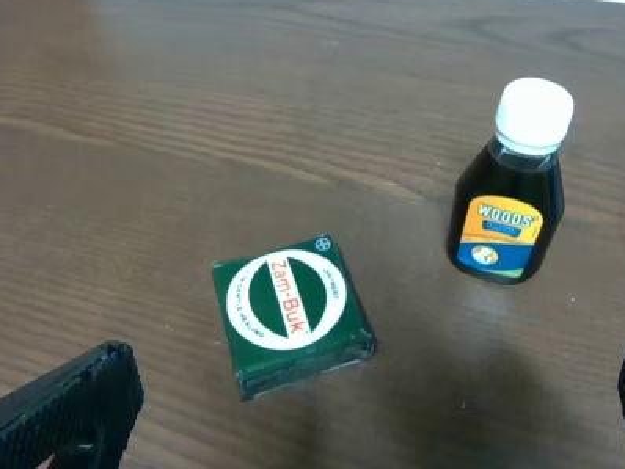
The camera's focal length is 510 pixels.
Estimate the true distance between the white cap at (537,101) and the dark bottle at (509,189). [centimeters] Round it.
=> Approx. 4cm
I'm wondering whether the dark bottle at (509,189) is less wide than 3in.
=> Yes
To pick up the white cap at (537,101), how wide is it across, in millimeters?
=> Approx. 30mm
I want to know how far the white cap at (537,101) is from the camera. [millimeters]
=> Approx. 215mm
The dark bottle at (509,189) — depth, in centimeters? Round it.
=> Approx. 24cm
